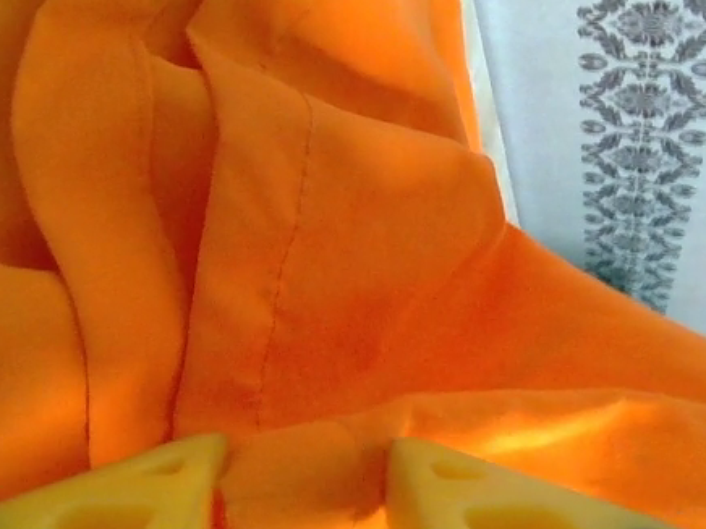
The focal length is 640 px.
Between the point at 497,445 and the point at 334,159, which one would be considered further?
the point at 334,159

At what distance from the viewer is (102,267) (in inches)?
3.95

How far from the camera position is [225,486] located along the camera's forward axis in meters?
0.087

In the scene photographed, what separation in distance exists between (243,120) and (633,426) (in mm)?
84

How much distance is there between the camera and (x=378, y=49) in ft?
0.500

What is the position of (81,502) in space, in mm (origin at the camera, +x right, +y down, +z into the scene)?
(-30, 27, 70)

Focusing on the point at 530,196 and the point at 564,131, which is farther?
the point at 530,196

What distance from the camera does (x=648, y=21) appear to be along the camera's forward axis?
322mm

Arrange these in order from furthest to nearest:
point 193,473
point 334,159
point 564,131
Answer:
point 564,131
point 334,159
point 193,473

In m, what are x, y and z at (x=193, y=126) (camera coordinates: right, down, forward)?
(-0.029, -0.025, 0.112)

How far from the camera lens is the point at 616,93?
375 mm

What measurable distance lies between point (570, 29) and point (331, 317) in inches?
11.33

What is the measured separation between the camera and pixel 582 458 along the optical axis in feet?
0.349

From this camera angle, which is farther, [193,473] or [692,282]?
[692,282]

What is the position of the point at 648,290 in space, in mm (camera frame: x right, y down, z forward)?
(261, 22, 585)

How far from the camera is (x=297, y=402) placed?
11.7cm

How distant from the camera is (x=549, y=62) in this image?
37.0 cm

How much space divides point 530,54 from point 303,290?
0.988 ft

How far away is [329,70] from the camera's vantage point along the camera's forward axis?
0.146 metres

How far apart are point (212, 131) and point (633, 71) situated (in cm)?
31.2

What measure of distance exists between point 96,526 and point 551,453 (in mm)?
69

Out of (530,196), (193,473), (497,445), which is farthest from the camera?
(530,196)
